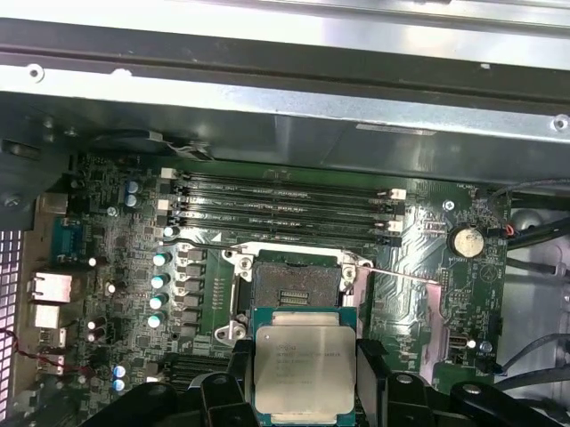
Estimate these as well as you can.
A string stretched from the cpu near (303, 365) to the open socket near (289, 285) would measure 9.2cm.
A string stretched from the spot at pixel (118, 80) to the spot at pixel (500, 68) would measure 10.0cm.
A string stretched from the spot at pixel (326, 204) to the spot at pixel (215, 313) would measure 10.7cm.
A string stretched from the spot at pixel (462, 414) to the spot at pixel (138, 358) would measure 21.2cm.
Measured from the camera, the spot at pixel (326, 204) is 24.1cm away.
